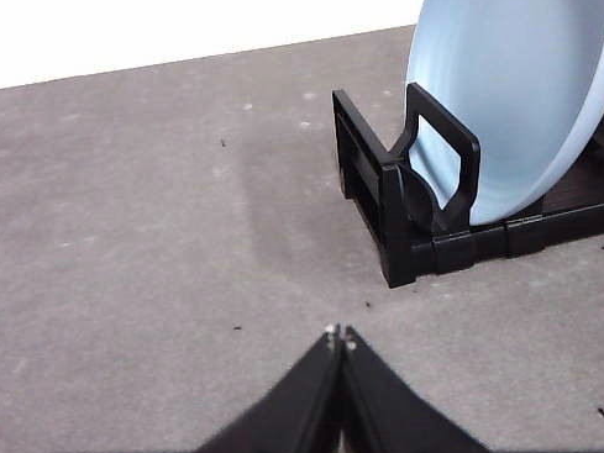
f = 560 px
Q1. Need to know how much deeper the spot at pixel (x=229, y=62) is than the spot at pixel (x=213, y=264). [centimeters]
A1. approximately 34.2 centimetres

Q2. Could you estimate how far the spot at pixel (x=427, y=394) is from the camera in centimeters?
A2. approximately 25.3 centimetres

Q3. For this image, is the camera closer to the spot at pixel (x=499, y=152) or not, when compared with the spot at pixel (x=147, y=4)?
A3. yes

Q4. Along the viewing direction, how far away is the spot at pixel (x=378, y=70) in centimeters?
A4. approximately 61.1 centimetres

Q5. How far does the spot at pixel (x=136, y=342) lie from the point of view of this shot in centimeters?
A5. approximately 30.7 centimetres

